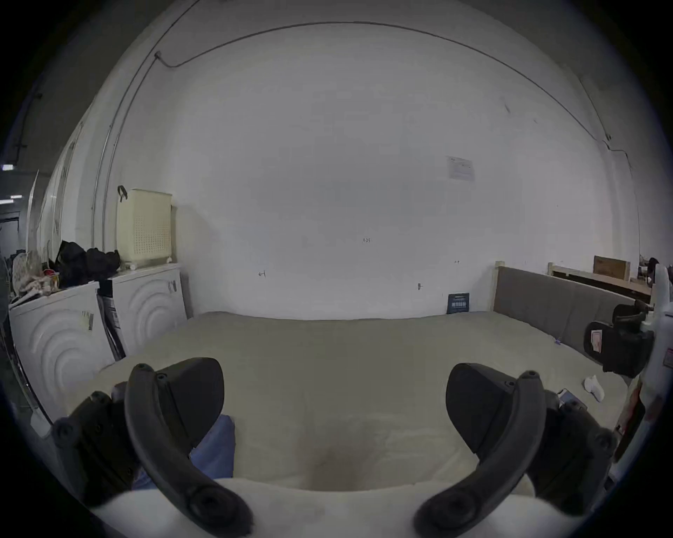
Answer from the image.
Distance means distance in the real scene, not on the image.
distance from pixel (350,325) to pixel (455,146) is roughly 1.385 m
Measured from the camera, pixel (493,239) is 1.125 m away.
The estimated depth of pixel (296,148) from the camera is 1.075 m.
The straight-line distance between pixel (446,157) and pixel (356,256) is 0.916 m.
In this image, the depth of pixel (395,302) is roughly 1.193 m.
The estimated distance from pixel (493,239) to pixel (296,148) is 1.472 m.
